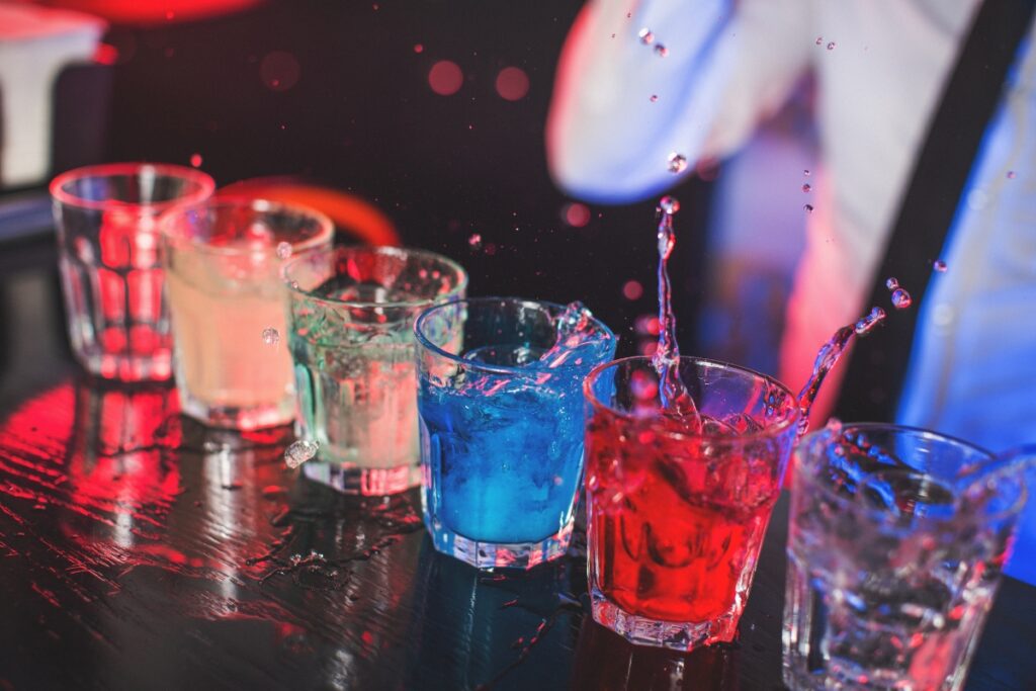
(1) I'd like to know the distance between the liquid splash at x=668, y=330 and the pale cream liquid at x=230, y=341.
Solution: about 0.149 m
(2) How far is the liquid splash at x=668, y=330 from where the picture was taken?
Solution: about 0.428 m
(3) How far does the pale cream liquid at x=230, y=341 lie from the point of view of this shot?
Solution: about 0.509 m
